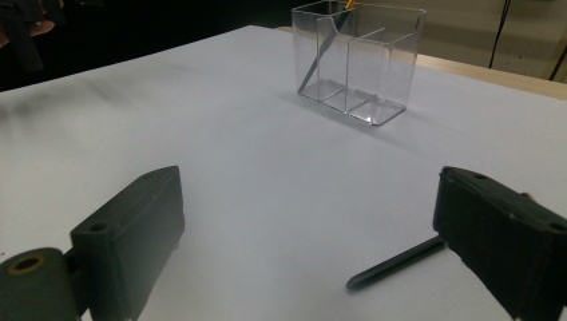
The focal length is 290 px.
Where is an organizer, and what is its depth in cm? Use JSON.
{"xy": [355, 43], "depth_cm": 27.0}
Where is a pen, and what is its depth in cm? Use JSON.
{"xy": [379, 272], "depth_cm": 17.0}
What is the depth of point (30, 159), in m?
0.31
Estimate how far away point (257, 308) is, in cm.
16.4
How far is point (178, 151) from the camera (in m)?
0.29
